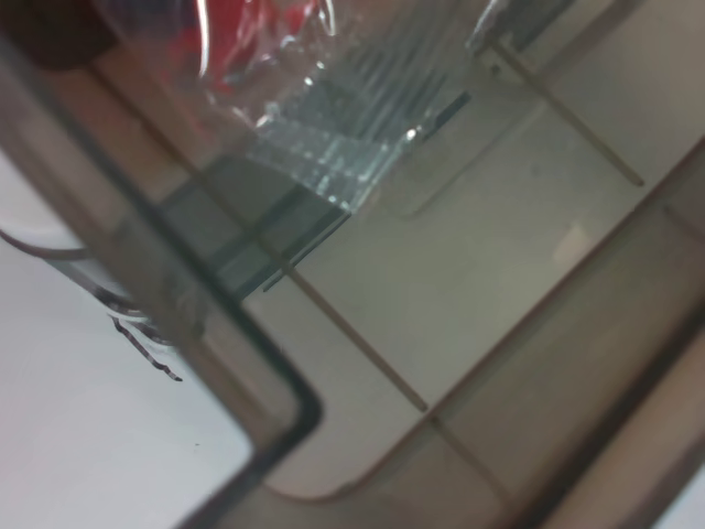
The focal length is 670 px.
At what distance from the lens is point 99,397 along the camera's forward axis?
337 millimetres

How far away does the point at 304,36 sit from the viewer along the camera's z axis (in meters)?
0.09

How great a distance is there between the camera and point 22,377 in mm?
336

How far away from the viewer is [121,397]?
337mm
